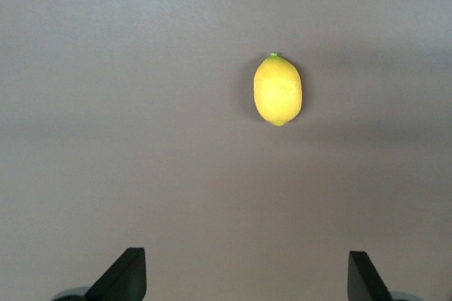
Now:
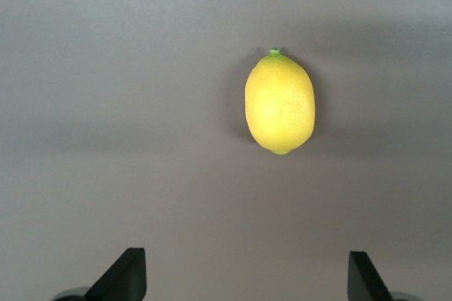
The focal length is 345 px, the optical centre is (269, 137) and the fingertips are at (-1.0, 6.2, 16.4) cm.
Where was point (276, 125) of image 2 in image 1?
[275, 103]
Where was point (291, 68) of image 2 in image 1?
[285, 65]
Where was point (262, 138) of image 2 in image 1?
[265, 113]
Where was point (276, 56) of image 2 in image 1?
[275, 57]
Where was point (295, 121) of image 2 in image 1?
[287, 100]
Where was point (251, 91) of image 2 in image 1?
[258, 80]
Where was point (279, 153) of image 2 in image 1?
[277, 124]
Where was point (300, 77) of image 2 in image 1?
[291, 71]
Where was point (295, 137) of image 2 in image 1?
[288, 111]
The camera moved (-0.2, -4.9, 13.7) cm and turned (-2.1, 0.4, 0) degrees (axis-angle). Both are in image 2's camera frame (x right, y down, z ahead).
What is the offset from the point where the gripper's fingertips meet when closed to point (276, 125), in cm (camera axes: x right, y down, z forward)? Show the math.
Same point in image 1: (275, 103)
Lens distortion: small
Without the rotation = (275, 103) rotated by (2.1, -0.4, 0) degrees = (273, 90)
Disparity in y = 90 - 125 = -35 px
Pixels from centre = 90 - 137 = -47 px
Depth = (focal length × move down - pixels from centre × move ahead) / disparity = (345 × (-4.9) - (-47) × 13.7) / (-35) = (-1690.5 - (-643.9)) / (-35) = -1046.6 / (-35) = 29.9 cm
Right of the camera = (x - centre x) × depth / focal length = (276 - 269) × 29.9 / 345 = 0.6 cm
Down from the camera = (y - centre y) × depth / focal length = (125 - 137) × 29.9 / 345 = -1.0 cm
From the fingertips = (right, down, depth) - fingertips = (0.6, -1.0, 29.9) - (-1.0, 6.2, 16.4) = (1.6, -7.2, 13.5) cm
Is that point where the fingertips would close? no
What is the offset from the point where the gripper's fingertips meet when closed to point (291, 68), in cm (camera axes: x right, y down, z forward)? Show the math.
Same point in image 1: (285, 65)
Lens distortion: small, but there's too little parallax to triangulate reliably
Estimated depth ≈ 29.2 cm
Right of the camera = (x - centre x) × depth / focal length = (291 - 269) × 29.2 / 345 = 1.9 cm
Down from the camera = (y - centre y) × depth / focal length = (68 - 137) × 29.2 / 345 = -5.8 cm
From the fingertips = (right, down, depth) - fingertips = (1.9, -5.8, 29.2) - (-1.0, 6.2, 16.4) = (2.9, -12.0, 12.8) cm
Is that point where the fingertips would close? no
